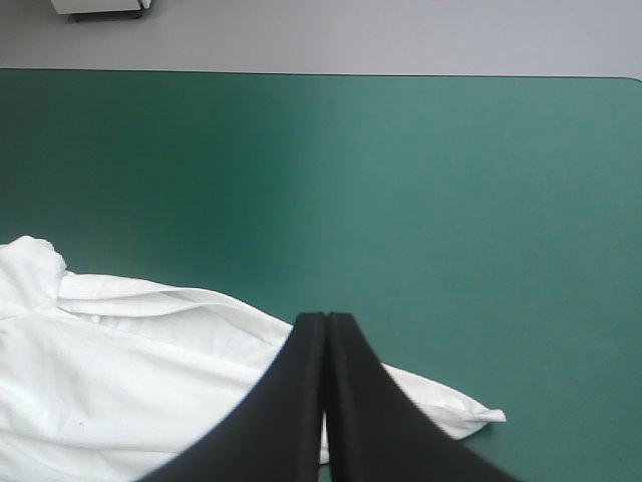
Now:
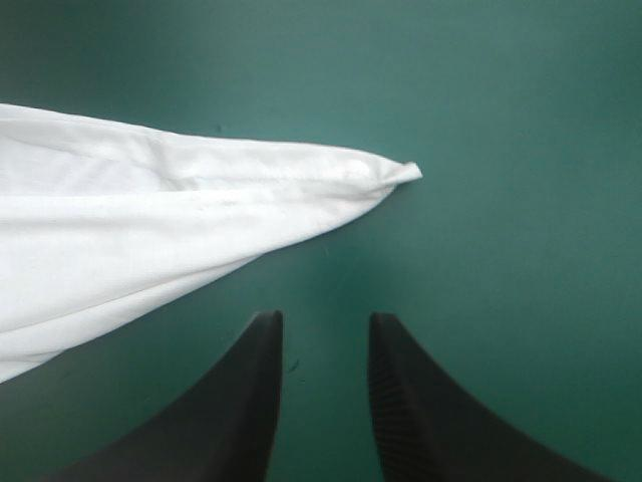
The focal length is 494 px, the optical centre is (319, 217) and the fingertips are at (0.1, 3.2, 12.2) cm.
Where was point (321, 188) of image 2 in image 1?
[428, 411]
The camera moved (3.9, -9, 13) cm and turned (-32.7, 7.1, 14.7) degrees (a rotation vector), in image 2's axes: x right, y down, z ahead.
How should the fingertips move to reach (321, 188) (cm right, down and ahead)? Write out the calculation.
In image 1: (428, 411)
Lens distortion: small
Without the rotation = (428, 411) rotated by (32.7, -7.1, -14.7) degrees = (368, 96)
Shift in y = 96 - 188 = -92 px
Pixels from centre = 96 - 217 = -121 px
Depth = (focal length * move down - pixels from centre * move ahead) / shift = (494 * (-9) - (-121) * 13) / (-92) = (-4446 - (-1573)) / (-92) = -2873 / (-92) = 31.2 cm
Right of the camera = (x - centre x) * depth / focal length = (321 - 319) * 31.2 / 494 = 0.1 cm
Down from the camera = (y - centre y) * depth / focal length = (188 - 217) * 31.2 / 494 = -1.8 cm
From the fingertips = (right, down, depth) - fingertips = (0.1, -1.8, 31.2) - (0.1, 3.2, 12.2) = (0.0, -5.0, 19.0) cm
Between the fingers? no
